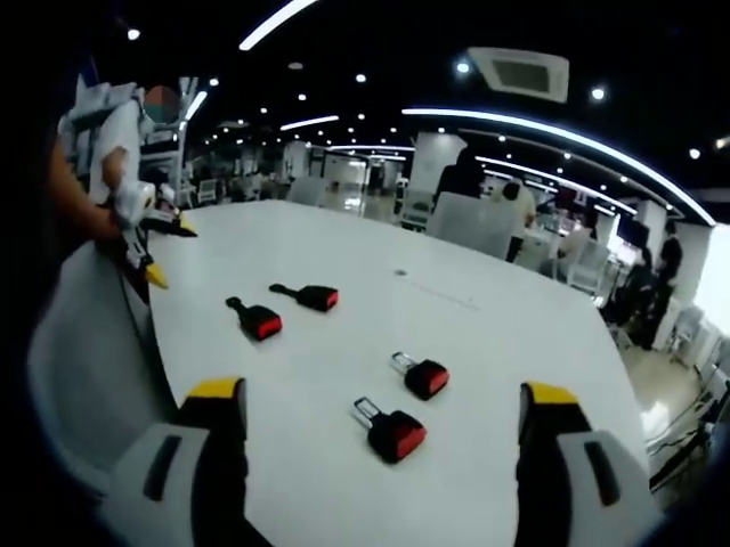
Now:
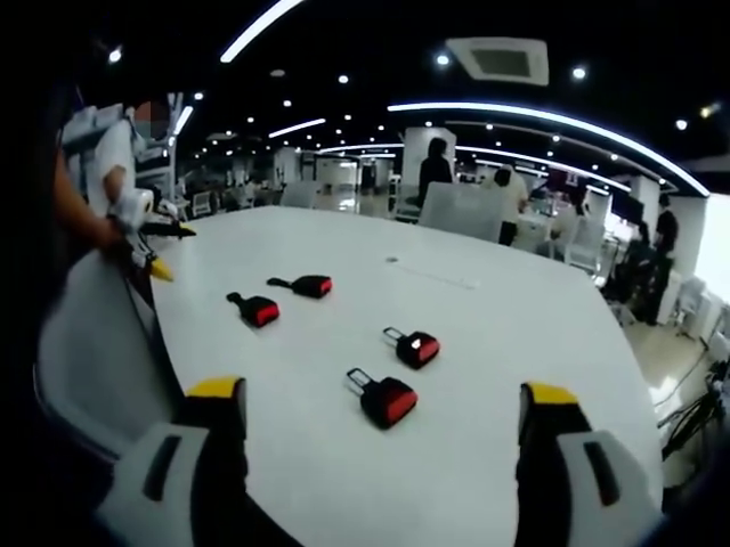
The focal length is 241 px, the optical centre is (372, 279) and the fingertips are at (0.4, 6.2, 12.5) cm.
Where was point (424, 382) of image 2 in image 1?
[433, 415]
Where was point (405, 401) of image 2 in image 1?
[414, 437]
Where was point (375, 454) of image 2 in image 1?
[381, 489]
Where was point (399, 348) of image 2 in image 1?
[408, 376]
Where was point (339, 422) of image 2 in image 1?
[344, 454]
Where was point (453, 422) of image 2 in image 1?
[459, 457]
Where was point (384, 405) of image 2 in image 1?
[393, 441]
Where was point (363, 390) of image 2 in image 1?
[371, 423]
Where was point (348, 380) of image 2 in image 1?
[355, 410]
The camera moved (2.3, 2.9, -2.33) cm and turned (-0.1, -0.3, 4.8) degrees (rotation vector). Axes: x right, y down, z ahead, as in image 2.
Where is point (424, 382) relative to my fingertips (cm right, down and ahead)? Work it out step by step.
Match in image 1: (433, 415)
Lens distortion: too large to triangulate
Estimated depth ~ 28.4 cm
Right of the camera ~ 6.7 cm
Down from the camera ~ 13.2 cm
Offset = (right, down, depth) - fingertips = (6.7, 13.2, 28.4) - (0.4, 6.2, 12.5) = (6.3, 7.0, 15.9) cm
Is that point where the fingertips would close? no
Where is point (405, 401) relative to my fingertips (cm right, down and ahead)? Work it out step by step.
Match in image 1: (414, 437)
Lens distortion: too large to triangulate
Estimated depth ~ 23.1 cm
Right of the camera ~ 3.5 cm
Down from the camera ~ 13.0 cm
Offset = (right, down, depth) - fingertips = (3.5, 13.0, 23.1) - (0.4, 6.2, 12.5) = (3.1, 6.8, 10.6) cm
Is that point where the fingertips would close? no
